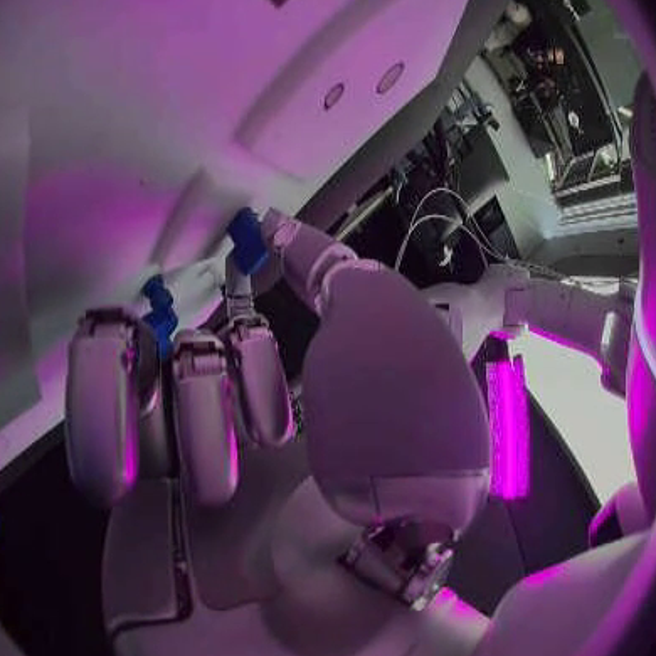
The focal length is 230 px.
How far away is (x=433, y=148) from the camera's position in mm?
548

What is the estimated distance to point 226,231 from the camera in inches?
4.97

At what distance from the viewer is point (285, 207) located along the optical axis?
0.175m

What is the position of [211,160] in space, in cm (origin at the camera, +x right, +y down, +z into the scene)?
(-4.3, -5.1, 6.9)

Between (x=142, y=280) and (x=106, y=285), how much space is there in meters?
0.025

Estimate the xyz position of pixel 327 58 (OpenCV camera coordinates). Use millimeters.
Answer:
(3, -80, 61)

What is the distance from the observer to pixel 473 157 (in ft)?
3.513

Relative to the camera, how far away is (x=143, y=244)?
7.3 centimetres

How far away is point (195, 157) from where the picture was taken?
0.202ft

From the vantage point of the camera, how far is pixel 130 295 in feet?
0.297

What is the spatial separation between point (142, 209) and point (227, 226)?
62mm

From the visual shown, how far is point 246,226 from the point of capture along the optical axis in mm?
113

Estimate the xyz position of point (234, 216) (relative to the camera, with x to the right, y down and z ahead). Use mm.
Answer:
(-53, -52, 118)

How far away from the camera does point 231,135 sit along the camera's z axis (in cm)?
6.7

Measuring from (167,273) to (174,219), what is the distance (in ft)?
0.152
